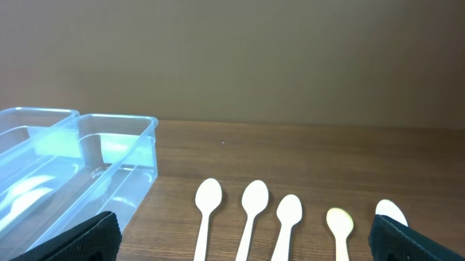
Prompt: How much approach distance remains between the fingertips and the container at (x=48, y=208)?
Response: 20.3 centimeters in the pointing direction.

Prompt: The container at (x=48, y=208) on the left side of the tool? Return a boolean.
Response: True

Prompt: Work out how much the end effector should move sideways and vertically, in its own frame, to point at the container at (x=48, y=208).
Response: Move 27.3 centimeters to the left and 17.4 centimeters down.

